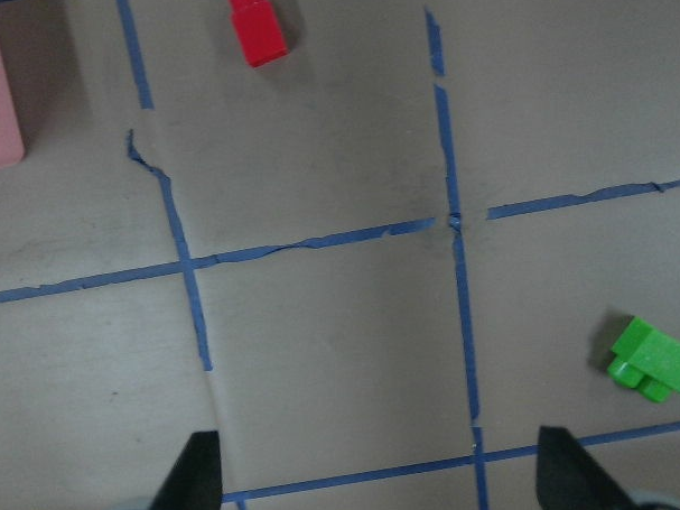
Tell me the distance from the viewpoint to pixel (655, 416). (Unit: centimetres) 49.9 cm
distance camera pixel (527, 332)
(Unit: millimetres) 477 mm
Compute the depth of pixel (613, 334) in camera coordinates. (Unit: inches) 18.8 in
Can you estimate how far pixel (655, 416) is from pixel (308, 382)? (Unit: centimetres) 33.7 cm
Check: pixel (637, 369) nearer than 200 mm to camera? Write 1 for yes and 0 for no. 0
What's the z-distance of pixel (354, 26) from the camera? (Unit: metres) 0.411 m
